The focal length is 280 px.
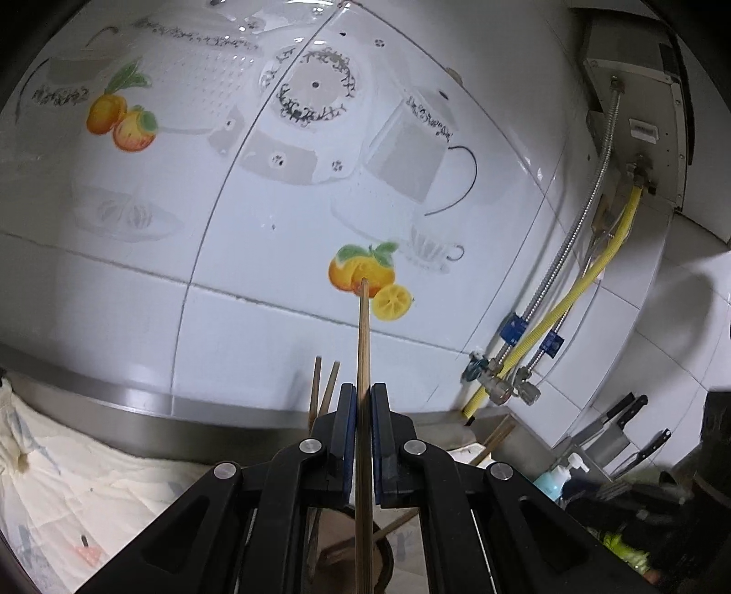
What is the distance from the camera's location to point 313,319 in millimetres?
236

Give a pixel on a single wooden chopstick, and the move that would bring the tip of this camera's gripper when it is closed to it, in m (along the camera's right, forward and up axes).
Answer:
(364,347), offset (-0.001, 0.020, 0.019)

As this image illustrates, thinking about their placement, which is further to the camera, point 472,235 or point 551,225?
point 551,225

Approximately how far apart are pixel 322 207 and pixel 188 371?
17.4 cm

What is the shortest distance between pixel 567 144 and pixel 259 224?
0.425m

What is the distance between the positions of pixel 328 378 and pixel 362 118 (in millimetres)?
235

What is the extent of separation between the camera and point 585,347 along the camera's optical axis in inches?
17.91

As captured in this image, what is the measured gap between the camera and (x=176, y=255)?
0.515ft

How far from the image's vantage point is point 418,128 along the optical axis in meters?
0.187

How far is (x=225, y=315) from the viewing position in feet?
0.645

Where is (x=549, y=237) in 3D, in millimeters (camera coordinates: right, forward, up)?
(278, 348, 121)

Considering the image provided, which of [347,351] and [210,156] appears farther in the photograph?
[347,351]

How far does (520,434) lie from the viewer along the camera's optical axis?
0.525m

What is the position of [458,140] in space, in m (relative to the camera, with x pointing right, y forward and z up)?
(0.083, 0.207, 0.159)

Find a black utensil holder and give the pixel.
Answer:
(386, 564)

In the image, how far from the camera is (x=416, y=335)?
12.08 inches

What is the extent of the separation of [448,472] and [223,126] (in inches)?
8.18

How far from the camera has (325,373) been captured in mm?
272
